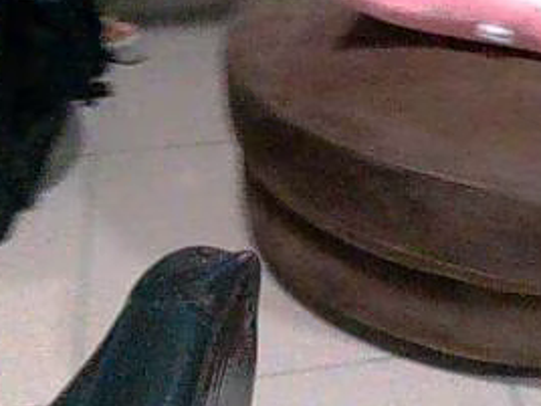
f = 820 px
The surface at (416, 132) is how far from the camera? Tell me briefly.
Depth: 0.824 m.
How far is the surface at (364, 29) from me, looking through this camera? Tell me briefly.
Roughly 0.916 m from the viewpoint.
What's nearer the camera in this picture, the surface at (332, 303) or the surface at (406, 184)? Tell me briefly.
Going with the surface at (406, 184).
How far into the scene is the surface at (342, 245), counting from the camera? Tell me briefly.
It's 0.925 m away.
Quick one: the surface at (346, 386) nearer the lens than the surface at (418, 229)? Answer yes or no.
no
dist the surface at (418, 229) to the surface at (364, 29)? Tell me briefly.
The distance is about 0.244 m.
